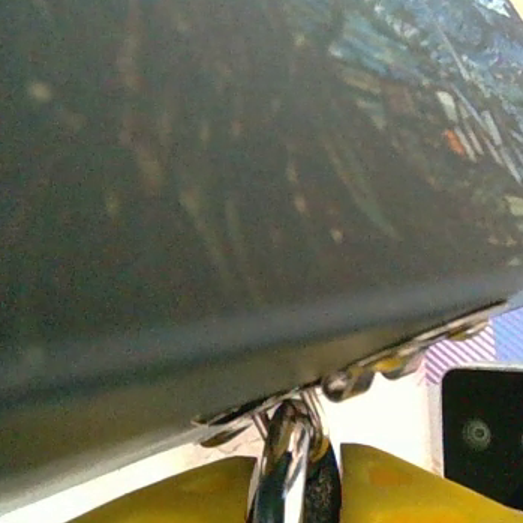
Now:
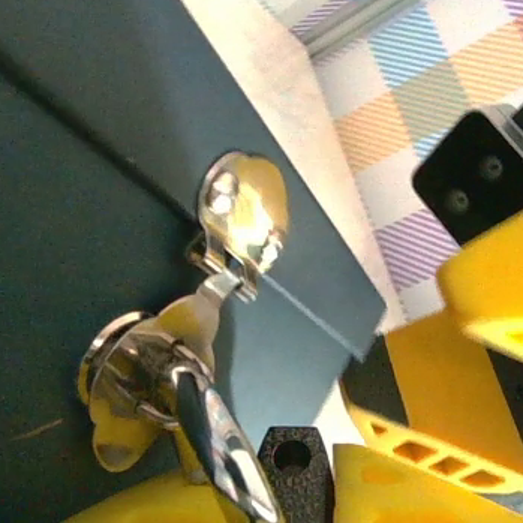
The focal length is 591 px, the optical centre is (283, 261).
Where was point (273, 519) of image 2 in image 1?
moved
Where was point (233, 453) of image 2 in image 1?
moved
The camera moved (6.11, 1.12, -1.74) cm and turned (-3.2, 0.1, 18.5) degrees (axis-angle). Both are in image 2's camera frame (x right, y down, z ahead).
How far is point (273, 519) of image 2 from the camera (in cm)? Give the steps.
Same point in image 1: it moved, so can't triangulate
Estimated depth ~ 6.2 cm
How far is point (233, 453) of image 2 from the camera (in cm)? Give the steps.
Same point in image 1: it moved, so can't triangulate
Estimated depth ~ 6.4 cm
